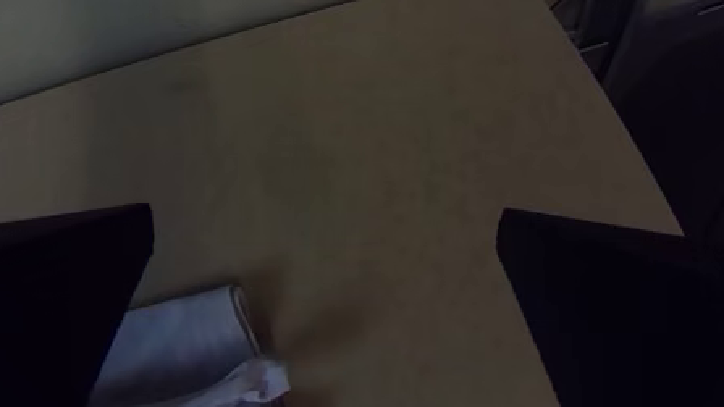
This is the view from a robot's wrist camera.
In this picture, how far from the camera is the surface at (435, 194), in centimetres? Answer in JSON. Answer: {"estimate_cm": 37}
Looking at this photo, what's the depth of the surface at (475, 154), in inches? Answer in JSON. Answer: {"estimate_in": 15}
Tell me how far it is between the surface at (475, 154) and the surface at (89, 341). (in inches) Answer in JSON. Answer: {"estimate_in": 13}
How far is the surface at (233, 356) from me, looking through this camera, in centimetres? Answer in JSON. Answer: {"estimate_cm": 33}
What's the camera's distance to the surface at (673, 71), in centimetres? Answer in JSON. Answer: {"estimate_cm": 129}
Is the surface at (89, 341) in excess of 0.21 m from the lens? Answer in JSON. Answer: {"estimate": false}
